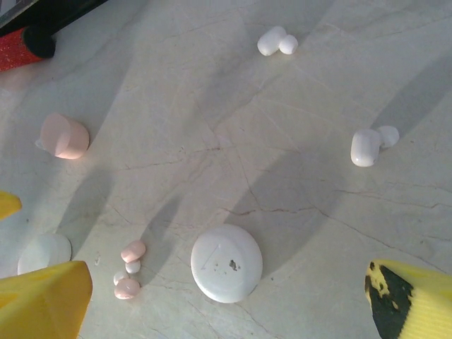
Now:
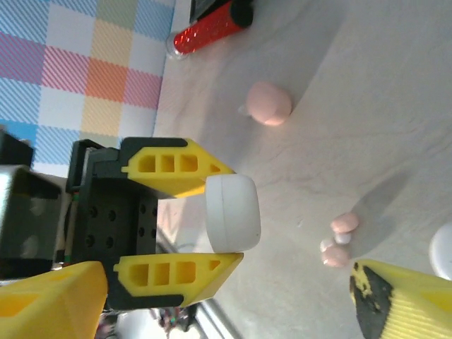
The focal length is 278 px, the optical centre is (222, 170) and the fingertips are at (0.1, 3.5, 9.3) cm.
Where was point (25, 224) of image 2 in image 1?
out of view
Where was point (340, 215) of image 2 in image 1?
[128, 244]
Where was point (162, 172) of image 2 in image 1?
out of view
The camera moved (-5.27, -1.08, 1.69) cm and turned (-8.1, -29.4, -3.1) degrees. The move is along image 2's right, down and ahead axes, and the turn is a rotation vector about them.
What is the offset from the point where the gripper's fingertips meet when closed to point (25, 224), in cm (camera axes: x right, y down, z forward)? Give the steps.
In image 1: out of view, so can't triangulate
Estimated depth ≈ 10.5 cm
Right of the camera ≈ -7.6 cm
Down from the camera ≈ 2.1 cm
Offset = (right, down, depth) - fingertips = (-7.6, 2.1, 10.5) - (0.1, 3.5, 9.3) = (-7.7, -1.4, 1.2) cm
Is that point where the fingertips would close? no
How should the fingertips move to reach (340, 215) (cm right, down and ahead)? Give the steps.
In image 1: (128, 244)
Lens distortion: small
Without the rotation = (128, 244) rotated by (8.1, 29.4, 3.1) degrees = (273, 199)
Shift in x = 273 - 340 = -67 px
Pixels from centre = 273 - 222 = 51 px
Depth = (focal length * move right - pixels from centre * move ahead) / shift = (278 * (-5.27) - 51 * 1.69) / (-67) = (-1465.06 - 86.19) / (-67) = -1551.25 / (-67) = 23.2 cm
Right of the camera = (x - centre x) * depth / focal length = (340 - 222) * 23.2 / 278 = 9.8 cm
Down from the camera = (y - centre y) * depth / focal length = (215 - 170) * 23.2 / 278 = 3.8 cm
Offset = (right, down, depth) - fingertips = (9.8, 3.8, 23.2) - (0.1, 3.5, 9.3) = (9.7, 0.3, 13.9) cm
Is that point where the fingertips would close? no
